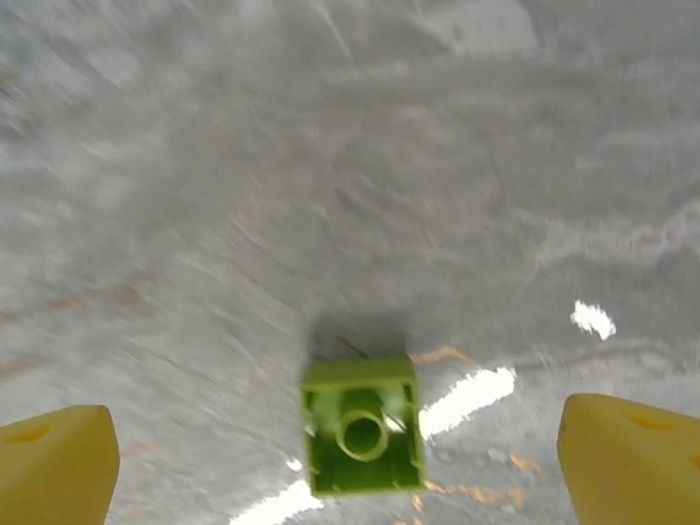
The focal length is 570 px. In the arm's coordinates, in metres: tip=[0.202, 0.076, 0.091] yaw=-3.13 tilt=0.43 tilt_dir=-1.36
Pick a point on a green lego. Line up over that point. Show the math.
Green lego: pixel (360, 403)
Spot straight below the gripper: (359, 322)
Error right in the image ≈ 0.001 m
Error up in the image ≈ -0.018 m
Image right, in the arm's axes = (cos(yaw), sin(yaw)) = (cos(-3.13), sin(-3.13)) = (-1.000, -0.012)
Image up, in the arm's axes = (-sin(yaw), cos(yaw)) = (0.012, -1.000)
Move = error right × image right + error up × image up = 0.001 × (-1.000, -0.012) + (-0.018) × (0.012, -1.000) = (-0.001, 0.018) m
Goal = tip + move = (0.202, 0.076) + (-0.001, 0.018) = (0.201, 0.094) m
Length of the move = √((-0.001)² + 0.018²) = 0.018 m
Lined up already (within 0.02 m)? 0.018 < 0.02, so yes
